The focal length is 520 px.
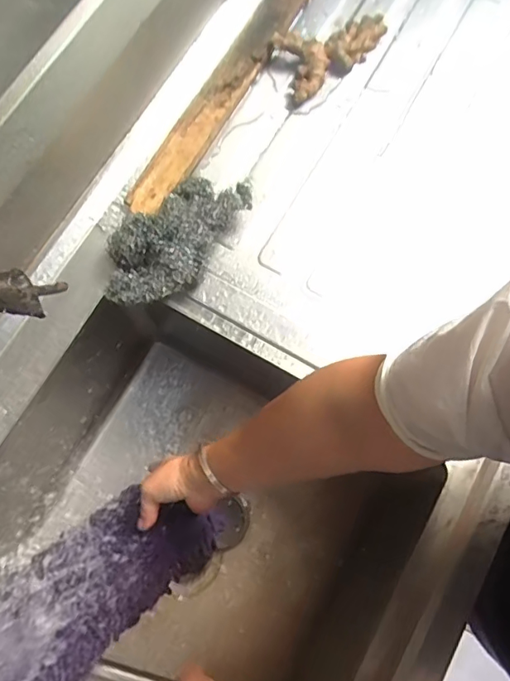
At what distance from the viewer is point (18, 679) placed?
457mm

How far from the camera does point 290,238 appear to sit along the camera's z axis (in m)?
0.561

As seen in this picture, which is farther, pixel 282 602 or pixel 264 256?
pixel 282 602

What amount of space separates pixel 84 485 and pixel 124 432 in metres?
0.093

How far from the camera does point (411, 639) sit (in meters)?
0.496

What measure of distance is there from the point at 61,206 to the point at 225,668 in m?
0.624

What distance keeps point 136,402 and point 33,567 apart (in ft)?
0.966

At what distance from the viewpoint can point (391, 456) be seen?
14.68 inches

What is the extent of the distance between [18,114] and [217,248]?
0.233 metres

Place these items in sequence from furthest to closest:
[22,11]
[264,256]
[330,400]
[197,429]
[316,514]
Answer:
1. [197,429]
2. [316,514]
3. [264,256]
4. [22,11]
5. [330,400]

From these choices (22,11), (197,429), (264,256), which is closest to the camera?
(22,11)

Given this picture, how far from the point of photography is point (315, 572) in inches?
26.48

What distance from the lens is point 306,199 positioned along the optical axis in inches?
19.29

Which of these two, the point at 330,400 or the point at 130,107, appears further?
the point at 130,107

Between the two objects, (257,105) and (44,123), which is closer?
(44,123)

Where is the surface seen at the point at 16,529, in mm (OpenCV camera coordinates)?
(-275, 219, 599)

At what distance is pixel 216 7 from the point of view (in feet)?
2.100

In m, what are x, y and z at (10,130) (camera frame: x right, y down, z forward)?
(-0.220, -0.189, 0.466)

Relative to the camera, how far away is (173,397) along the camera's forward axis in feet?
2.613

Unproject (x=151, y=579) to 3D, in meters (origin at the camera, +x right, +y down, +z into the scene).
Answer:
(-0.110, 0.253, 0.548)

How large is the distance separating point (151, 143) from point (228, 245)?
0.503 feet

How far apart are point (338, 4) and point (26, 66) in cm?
38.0

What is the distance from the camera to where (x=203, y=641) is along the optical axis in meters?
0.701
